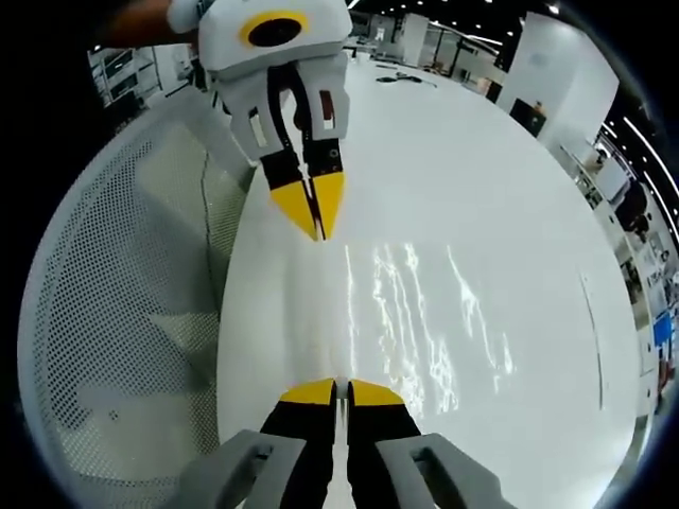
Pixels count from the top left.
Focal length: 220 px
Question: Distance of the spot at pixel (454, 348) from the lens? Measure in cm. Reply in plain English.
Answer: Along the camera's viewing axis, the spot at pixel (454, 348) is 17.7 centimetres out.

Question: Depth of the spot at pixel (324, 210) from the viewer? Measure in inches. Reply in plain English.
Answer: Measured from the camera, the spot at pixel (324, 210) is 5.1 inches away.

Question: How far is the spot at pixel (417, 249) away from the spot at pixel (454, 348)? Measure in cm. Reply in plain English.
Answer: The real-world distance between the spot at pixel (417, 249) and the spot at pixel (454, 348) is approximately 10.7 centimetres.

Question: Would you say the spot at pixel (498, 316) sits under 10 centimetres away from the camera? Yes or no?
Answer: no

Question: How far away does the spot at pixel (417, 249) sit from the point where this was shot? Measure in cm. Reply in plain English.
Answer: The estimated depth of the spot at pixel (417, 249) from the camera is 22.3 centimetres.

